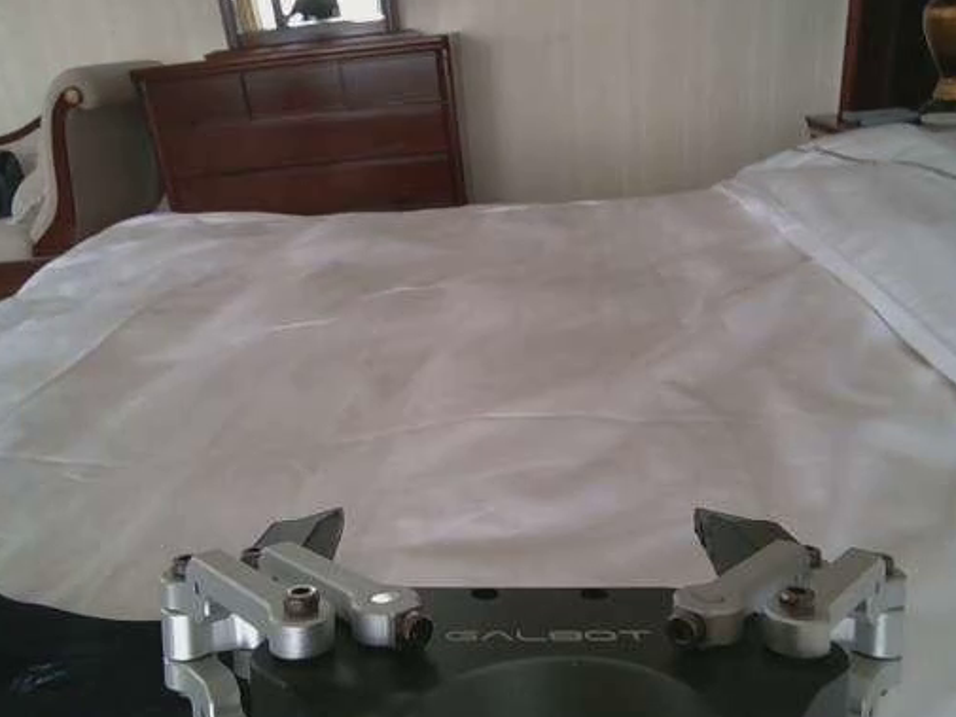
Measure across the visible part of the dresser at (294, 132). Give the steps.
Actual span ~ 113.0 cm
Edge pixels: (157, 146), (456, 116)
Span in pixels = sqrt((456 - 157)**2 + (146 - 116)**2) = 301 px
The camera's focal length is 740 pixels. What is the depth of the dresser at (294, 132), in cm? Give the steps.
Distance from the camera = focal length * actual span / span in pixels = 740 * 113.0 / 301 = 277.8 cm
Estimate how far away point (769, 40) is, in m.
2.996
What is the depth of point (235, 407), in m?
0.674
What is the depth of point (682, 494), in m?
0.503
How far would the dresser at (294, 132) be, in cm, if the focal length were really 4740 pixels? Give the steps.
Distance from the camera = focal length * actual span / span in pixels = 4740 * 113.0 / 301 = 1779.5 cm
